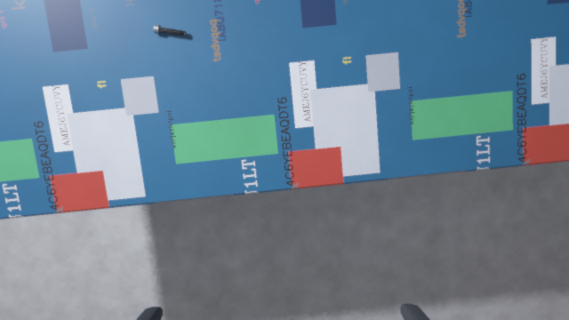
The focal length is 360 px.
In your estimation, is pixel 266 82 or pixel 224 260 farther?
pixel 224 260

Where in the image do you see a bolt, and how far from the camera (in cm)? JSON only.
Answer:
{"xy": [172, 31], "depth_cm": 32.6}

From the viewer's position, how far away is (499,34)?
13.37 inches

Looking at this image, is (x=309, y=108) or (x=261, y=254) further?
(x=261, y=254)

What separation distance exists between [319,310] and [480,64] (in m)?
0.951

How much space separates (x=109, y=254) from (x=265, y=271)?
46.4cm

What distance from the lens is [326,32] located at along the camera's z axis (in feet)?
1.100

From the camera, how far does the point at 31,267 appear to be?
1.068 m

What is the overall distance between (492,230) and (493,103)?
89.8 cm

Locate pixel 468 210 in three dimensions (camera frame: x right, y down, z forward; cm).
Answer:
(55.0, 15.1, 108.1)

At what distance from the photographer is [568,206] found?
1088 mm

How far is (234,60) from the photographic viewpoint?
1.103 feet

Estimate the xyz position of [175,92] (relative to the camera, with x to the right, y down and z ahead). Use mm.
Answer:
(-102, -64, 339)

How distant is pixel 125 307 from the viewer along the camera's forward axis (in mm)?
1092

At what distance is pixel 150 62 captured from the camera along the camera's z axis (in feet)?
1.098

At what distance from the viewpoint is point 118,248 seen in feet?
3.502

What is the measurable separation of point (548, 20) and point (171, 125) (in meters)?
0.370
